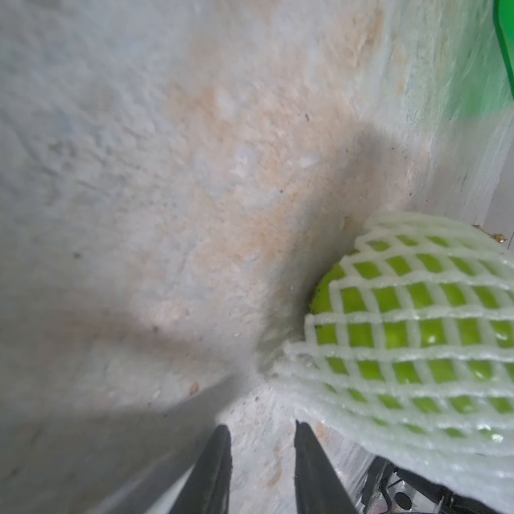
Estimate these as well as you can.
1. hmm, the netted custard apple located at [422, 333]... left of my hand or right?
Right.
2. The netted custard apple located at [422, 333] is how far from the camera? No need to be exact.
About 8 centimeters.
